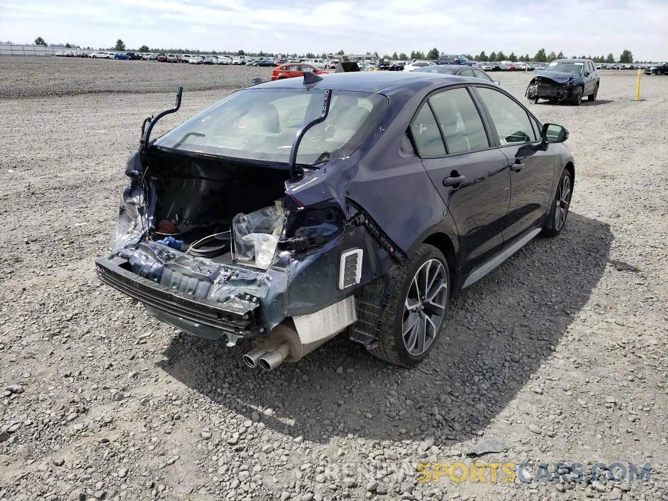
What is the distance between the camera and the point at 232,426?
9.37ft

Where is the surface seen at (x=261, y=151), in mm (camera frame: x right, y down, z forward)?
(-453, -613, 3221)

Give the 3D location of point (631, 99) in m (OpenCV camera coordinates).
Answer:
(12.64, -6.43, 22.03)

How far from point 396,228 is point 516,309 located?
178cm

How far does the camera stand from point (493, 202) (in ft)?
12.9

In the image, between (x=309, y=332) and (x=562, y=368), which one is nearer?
(x=309, y=332)

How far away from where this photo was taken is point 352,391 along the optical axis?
10.3 ft

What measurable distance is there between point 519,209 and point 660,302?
1.36m

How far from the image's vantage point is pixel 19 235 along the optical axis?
5.40m

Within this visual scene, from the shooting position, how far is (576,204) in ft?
22.7

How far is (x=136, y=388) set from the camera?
125 inches

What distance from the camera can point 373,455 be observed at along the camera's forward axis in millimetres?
2668

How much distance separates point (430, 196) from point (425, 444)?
144cm

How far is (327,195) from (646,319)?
292 centimetres

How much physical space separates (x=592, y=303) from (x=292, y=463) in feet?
9.66

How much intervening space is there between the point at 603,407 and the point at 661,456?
41 centimetres

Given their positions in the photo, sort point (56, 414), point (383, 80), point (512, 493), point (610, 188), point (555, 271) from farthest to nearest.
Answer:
1. point (610, 188)
2. point (555, 271)
3. point (383, 80)
4. point (56, 414)
5. point (512, 493)

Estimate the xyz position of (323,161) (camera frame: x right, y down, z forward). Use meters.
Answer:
(-0.06, -0.50, 2.88)

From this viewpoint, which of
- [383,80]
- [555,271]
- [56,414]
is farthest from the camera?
[555,271]

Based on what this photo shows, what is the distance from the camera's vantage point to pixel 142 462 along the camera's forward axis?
2.61m

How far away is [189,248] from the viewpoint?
337 centimetres

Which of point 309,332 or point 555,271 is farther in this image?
point 555,271

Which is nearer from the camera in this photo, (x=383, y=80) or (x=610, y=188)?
(x=383, y=80)
